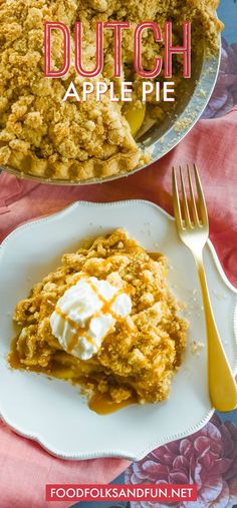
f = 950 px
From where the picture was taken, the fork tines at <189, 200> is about 75 centimetres away.
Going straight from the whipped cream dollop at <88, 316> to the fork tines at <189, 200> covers 14 centimetres.
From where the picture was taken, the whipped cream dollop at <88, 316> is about 68 centimetres away.
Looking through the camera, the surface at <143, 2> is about 69 centimetres away.
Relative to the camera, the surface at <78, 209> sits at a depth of 74 centimetres.
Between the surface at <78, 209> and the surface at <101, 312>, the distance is 10 centimetres.
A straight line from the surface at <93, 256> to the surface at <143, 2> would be 19 centimetres long.
